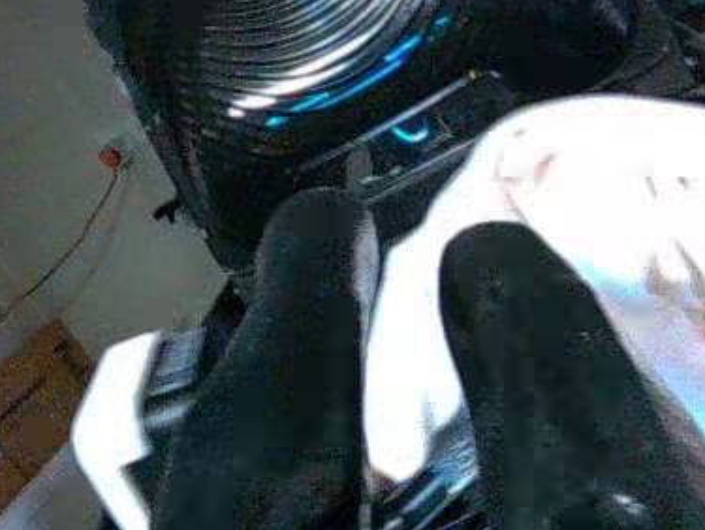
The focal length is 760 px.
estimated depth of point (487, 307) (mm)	81
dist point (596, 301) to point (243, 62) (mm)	709
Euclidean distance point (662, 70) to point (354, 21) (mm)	274
